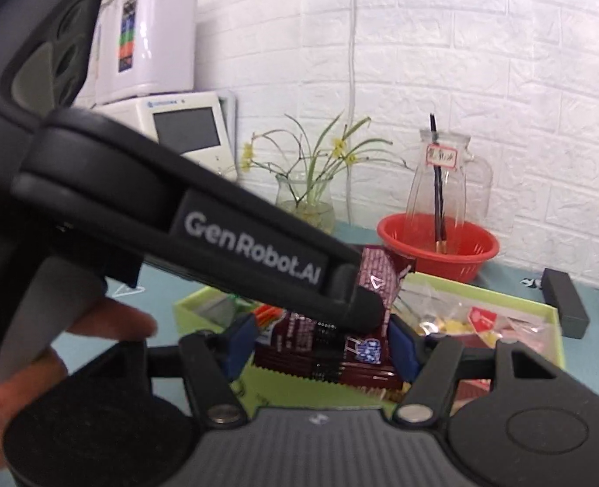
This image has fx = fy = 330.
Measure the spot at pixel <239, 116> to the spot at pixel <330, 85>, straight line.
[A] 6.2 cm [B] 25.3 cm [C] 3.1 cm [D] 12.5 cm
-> B
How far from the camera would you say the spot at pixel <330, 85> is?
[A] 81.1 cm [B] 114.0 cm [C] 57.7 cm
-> C
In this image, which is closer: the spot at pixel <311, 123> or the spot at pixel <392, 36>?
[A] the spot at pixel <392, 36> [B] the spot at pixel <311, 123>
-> A
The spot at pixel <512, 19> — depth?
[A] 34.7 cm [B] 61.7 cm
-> A
